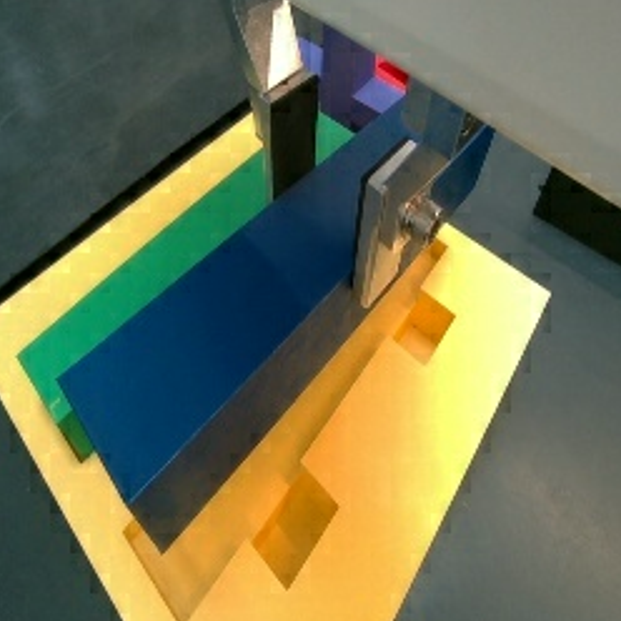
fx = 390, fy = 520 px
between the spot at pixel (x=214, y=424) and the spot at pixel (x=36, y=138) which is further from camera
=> spot at pixel (x=36, y=138)
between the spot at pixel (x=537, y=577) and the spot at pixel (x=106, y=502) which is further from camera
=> spot at pixel (x=537, y=577)
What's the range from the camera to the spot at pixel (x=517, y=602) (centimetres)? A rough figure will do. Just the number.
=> 20
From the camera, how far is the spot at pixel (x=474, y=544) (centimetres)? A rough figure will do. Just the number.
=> 21
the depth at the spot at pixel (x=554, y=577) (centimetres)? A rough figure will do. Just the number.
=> 20
